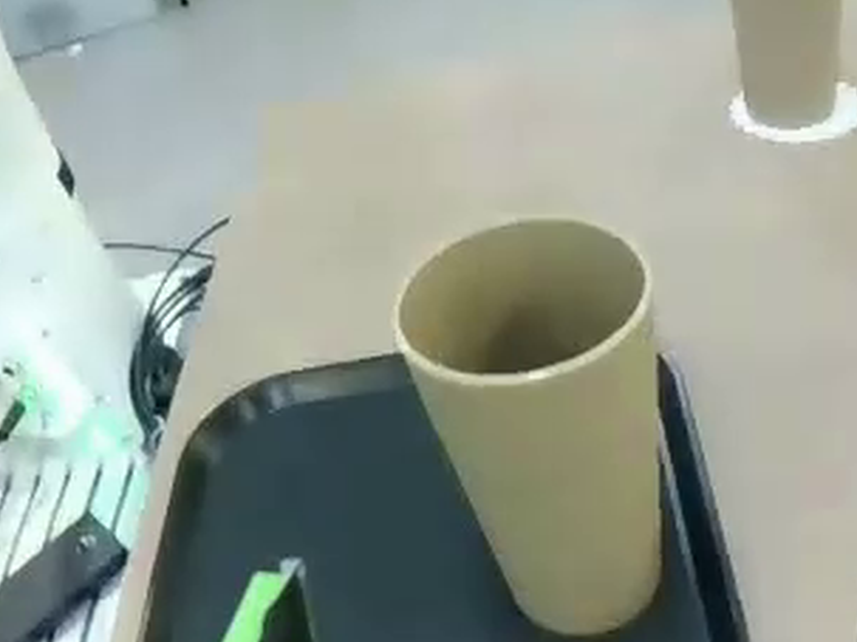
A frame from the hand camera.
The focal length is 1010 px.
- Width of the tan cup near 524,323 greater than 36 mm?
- yes
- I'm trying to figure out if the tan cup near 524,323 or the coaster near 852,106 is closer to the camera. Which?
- the tan cup
